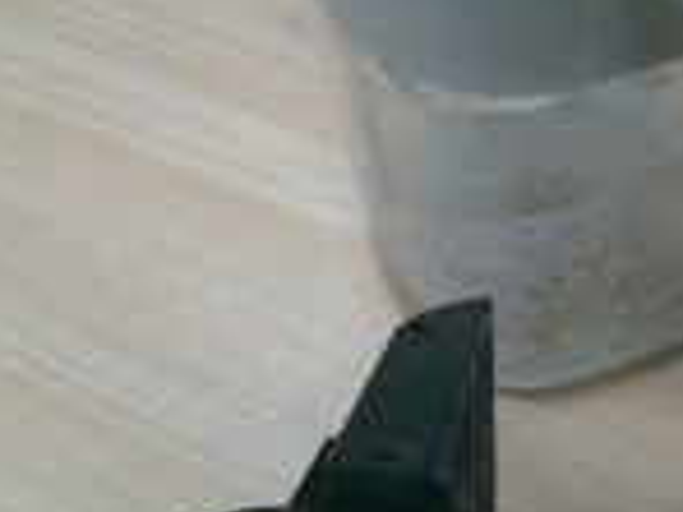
Question: dist point column 454, row 242 to point column 482, row 34 (mm)?
Answer: 41 mm.

Question: Compute the depth of point column 482, row 34 in camera coordinates. Use mm.
Answer: 122 mm.

Question: Estimate the distance from the camera to point column 486, row 126. Use mm.
Answer: 135 mm.

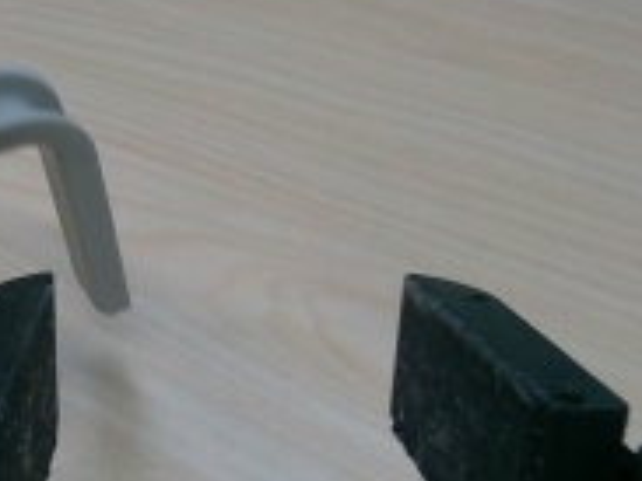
Question: dist point column 292, row 359 to point column 584, row 423 (mm)?
Answer: 152 mm.

Question: Compute the depth of point column 310, row 19 in camera coordinates. Use mm.
Answer: 366 mm.

Question: Estimate the distance from the camera to point column 517, row 444. Use mm.
Answer: 78 mm.

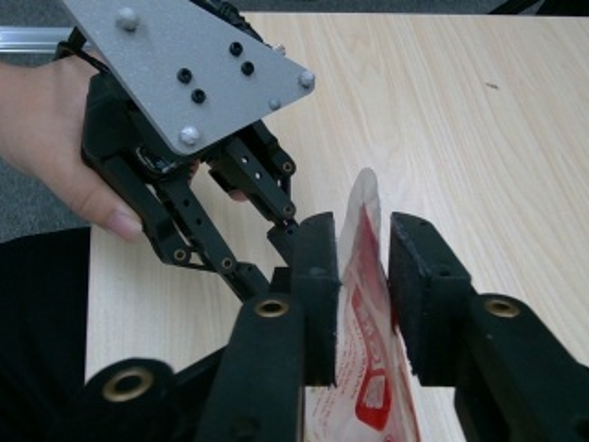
Question: dist point column 166, row 282 to point column 392, row 115 (mm)?
Answer: 247 mm.

Question: Compute the depth of point column 269, row 273 in camera coordinates. Use mm.
Answer: 296 mm.

Question: Estimate the distance from the camera to point column 34, row 175. Use mm.
Answer: 198 mm.

